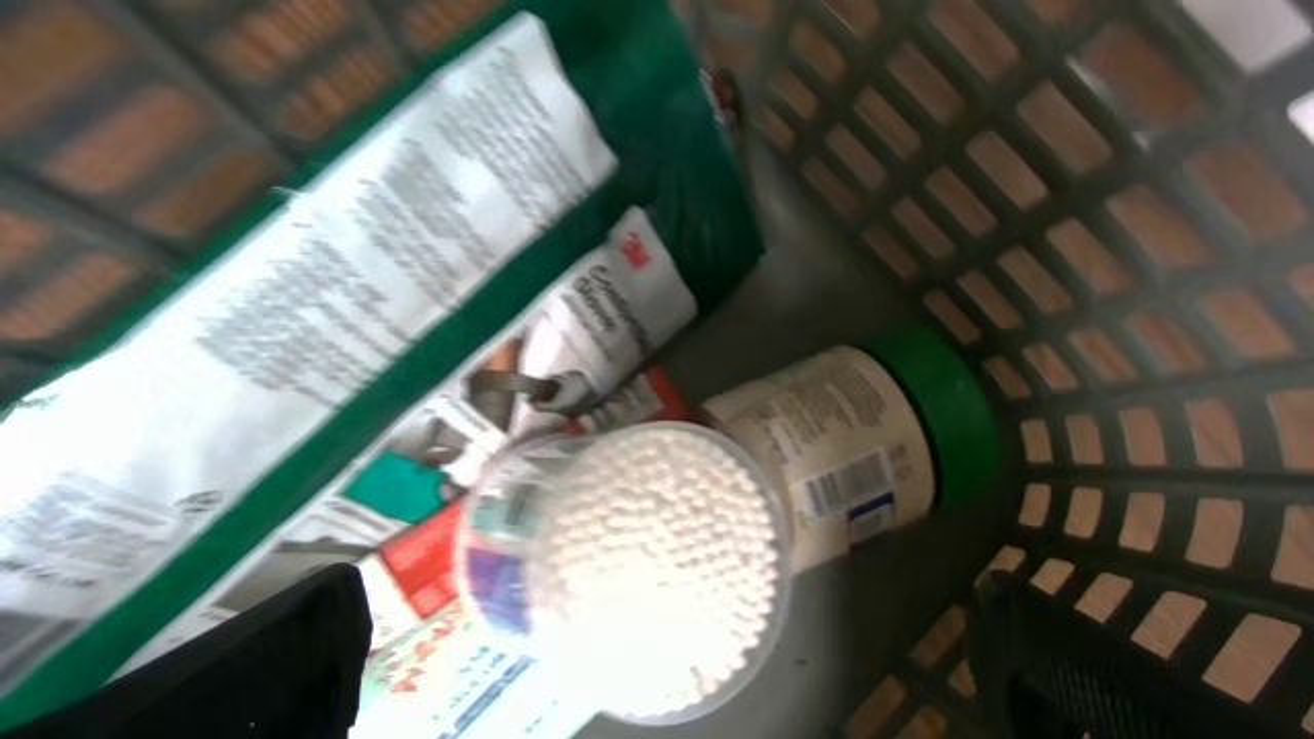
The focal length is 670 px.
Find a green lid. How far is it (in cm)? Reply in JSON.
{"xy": [933, 376], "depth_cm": 22.1}
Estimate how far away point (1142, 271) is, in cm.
18.6
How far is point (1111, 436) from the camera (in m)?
0.228
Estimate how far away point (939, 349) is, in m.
0.228
